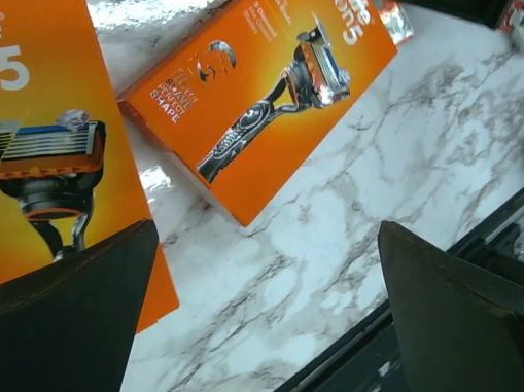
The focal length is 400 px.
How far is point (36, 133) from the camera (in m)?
0.17
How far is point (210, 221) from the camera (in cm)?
26.8
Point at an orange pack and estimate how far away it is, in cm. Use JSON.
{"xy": [243, 102], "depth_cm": 23.2}
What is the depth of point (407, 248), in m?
0.12
